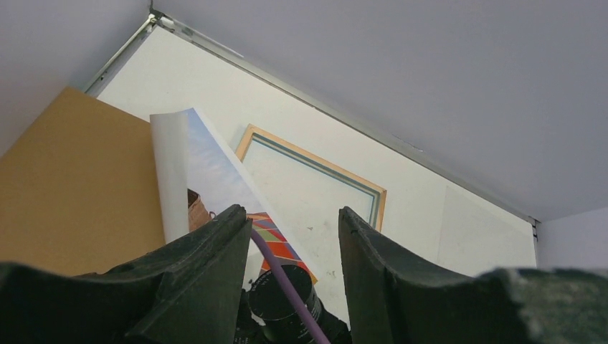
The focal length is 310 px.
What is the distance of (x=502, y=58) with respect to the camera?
543mm

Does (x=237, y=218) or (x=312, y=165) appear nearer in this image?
(x=237, y=218)

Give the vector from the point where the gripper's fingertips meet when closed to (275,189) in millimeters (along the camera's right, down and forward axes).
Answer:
(-47, 10, 463)

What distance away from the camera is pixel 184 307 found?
7.2 centimetres

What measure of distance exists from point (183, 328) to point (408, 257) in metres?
0.059

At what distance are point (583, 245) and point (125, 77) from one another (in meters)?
1.154

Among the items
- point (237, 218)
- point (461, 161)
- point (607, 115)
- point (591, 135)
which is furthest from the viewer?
point (461, 161)

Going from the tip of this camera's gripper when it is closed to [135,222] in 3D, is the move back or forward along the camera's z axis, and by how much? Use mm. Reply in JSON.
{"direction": "forward", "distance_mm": 341}

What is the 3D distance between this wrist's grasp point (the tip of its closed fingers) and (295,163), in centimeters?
50.8

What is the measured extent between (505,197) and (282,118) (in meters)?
0.663

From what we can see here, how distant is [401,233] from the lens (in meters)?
0.693

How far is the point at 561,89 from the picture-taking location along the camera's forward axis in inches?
22.02

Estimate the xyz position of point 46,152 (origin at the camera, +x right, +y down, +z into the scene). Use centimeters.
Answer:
(-39.8, -3.7, 47.7)

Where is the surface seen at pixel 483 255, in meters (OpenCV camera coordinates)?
(0.452, 0.198, 0.767)

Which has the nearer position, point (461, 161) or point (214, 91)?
point (214, 91)

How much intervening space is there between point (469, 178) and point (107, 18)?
0.894m

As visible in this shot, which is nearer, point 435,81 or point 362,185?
point 435,81

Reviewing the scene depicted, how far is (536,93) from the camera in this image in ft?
1.905

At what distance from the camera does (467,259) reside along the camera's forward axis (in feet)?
2.431

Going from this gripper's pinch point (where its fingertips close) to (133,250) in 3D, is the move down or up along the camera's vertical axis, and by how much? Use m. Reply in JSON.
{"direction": "down", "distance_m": 0.098}

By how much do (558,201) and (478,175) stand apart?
0.741 ft

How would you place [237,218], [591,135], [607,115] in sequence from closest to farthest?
[237,218]
[607,115]
[591,135]

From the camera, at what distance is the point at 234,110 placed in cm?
64.7

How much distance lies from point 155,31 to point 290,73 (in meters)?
0.296

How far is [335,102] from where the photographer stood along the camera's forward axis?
0.745 m

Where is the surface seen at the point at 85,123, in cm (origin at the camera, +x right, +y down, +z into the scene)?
(-36.4, -8.8, 51.6)

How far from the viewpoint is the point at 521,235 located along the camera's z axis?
2.801 ft
